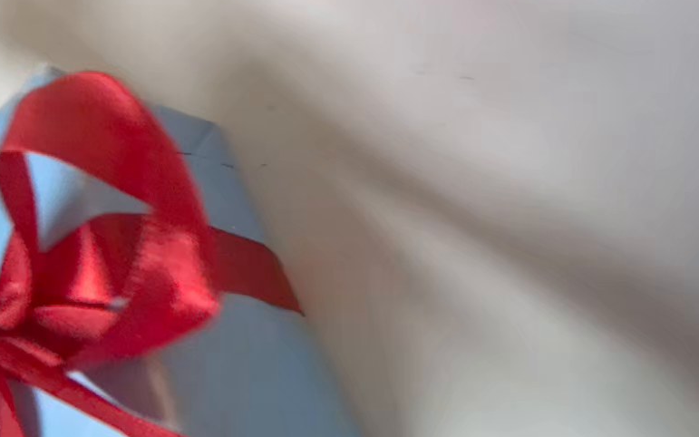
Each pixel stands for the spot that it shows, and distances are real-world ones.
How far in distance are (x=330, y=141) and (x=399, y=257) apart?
4.1 centimetres

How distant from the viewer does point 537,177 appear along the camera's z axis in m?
0.18

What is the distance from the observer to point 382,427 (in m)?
0.19

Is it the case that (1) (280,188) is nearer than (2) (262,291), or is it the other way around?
(2) (262,291)

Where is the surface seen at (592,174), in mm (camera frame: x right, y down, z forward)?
(63, -11, 172)

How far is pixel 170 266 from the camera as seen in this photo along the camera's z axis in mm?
117

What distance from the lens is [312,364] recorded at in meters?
0.18

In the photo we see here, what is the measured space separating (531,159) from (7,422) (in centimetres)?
15.1

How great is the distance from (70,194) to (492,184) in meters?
0.12

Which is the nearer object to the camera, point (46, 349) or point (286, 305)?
point (46, 349)

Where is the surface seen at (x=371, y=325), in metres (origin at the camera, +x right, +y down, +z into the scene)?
(0.005, 0.030, 0.189)

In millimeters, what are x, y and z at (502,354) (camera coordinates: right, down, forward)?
(40, 34, 176)

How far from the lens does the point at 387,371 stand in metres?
0.19

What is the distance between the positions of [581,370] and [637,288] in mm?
24

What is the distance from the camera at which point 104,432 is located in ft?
0.43

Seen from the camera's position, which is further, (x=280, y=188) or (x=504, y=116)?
(x=280, y=188)

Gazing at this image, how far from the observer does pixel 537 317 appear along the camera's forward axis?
6.86 inches

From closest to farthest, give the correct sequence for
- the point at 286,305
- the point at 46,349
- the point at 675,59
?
the point at 46,349, the point at 675,59, the point at 286,305

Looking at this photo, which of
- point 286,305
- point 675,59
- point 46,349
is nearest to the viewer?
point 46,349

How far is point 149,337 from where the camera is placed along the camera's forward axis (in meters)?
0.12

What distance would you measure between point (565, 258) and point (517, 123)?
37 mm

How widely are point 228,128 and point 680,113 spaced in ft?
0.44

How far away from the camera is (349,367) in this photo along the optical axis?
0.19m
